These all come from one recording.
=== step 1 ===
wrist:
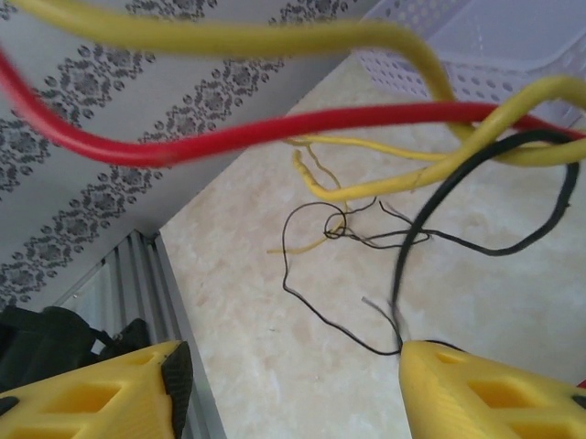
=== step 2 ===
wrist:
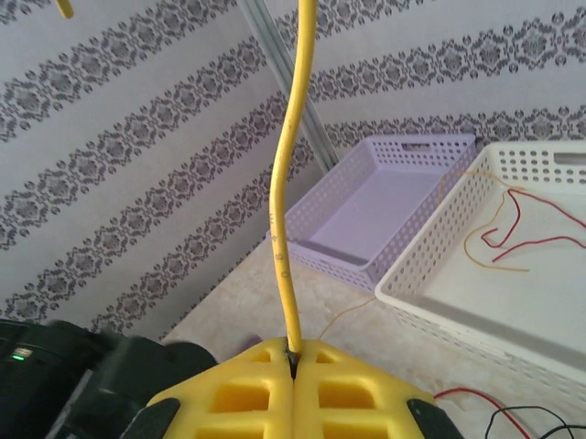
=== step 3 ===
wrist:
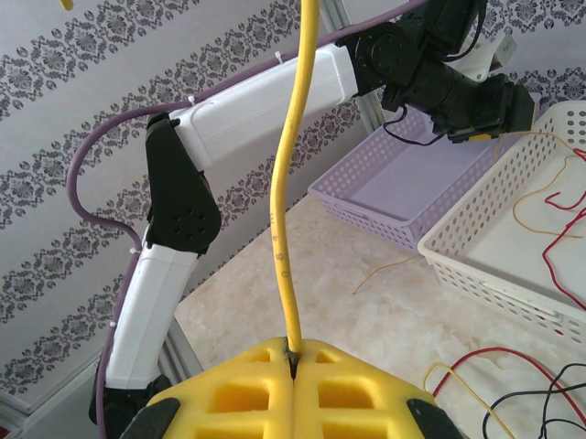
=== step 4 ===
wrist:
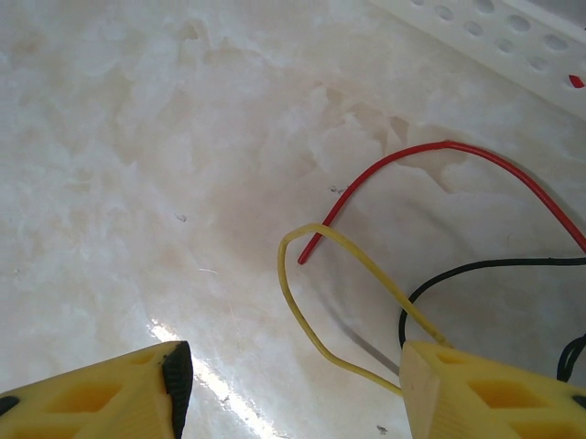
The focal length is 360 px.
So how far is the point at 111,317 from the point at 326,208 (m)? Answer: approximately 0.127 meters
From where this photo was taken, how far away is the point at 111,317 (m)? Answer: approximately 0.191 meters
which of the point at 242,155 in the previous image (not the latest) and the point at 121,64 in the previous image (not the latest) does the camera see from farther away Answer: the point at 242,155 in the previous image (not the latest)
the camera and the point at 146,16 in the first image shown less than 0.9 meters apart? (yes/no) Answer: yes
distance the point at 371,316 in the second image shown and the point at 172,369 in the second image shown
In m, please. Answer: approximately 0.374 meters
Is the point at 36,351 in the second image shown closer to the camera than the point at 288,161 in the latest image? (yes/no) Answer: no
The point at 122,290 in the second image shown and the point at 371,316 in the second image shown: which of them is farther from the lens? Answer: the point at 122,290 in the second image shown
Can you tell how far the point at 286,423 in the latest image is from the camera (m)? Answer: approximately 0.165 meters
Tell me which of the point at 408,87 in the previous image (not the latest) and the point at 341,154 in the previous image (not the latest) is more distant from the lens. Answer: the point at 341,154 in the previous image (not the latest)
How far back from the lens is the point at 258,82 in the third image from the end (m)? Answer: approximately 0.835 meters
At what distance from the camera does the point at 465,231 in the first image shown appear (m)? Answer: approximately 0.281 meters
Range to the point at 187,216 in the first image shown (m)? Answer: approximately 0.538 meters
